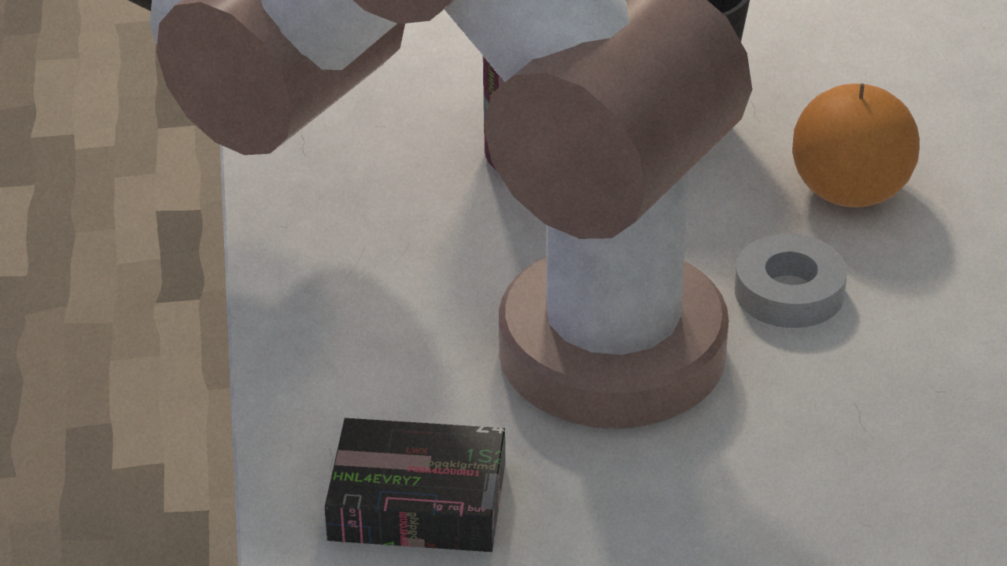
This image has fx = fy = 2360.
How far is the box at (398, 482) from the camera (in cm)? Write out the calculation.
Actual span ≈ 9.2 cm
Opposite edges: (331, 478), (500, 490)
Span in the image = √((500 − 331)² + (490 − 478)²) = 169 px
Distance from the camera = focal length × actual span / span in the image = 2360 × 9.2 / 169 = 128.5 cm
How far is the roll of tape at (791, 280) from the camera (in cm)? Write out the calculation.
Actual span ≈ 6.5 cm
Opposite edges: (736, 276), (845, 285)
Span in the image = √((845 − 736)² + (285 − 276)²) = 109 px
Distance from the camera = focal length × actual span / span in the image = 2360 × 6.5 / 109 = 140.7 cm
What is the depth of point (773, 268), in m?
1.45
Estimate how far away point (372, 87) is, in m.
1.61
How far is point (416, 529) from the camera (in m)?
1.27
